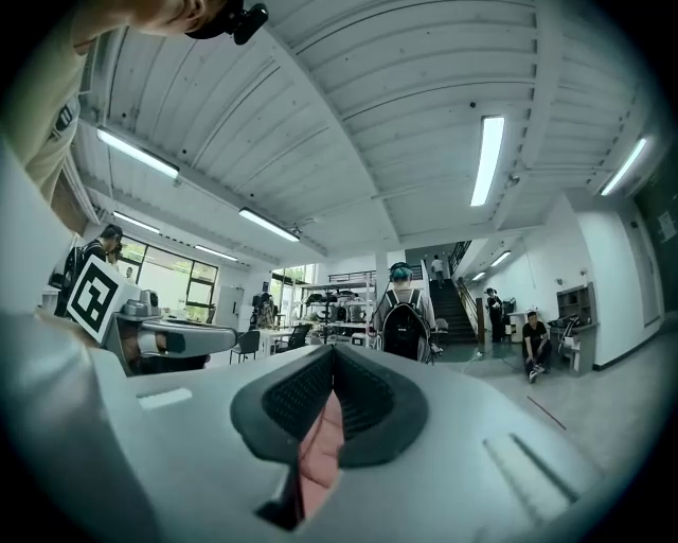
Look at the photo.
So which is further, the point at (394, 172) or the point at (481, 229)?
the point at (481, 229)
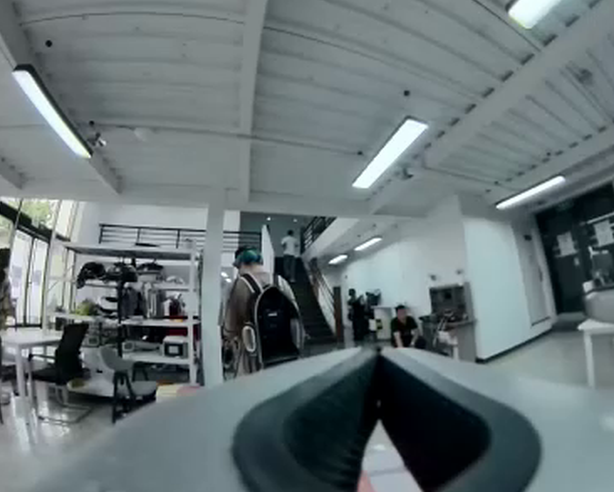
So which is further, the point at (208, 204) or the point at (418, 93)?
the point at (208, 204)
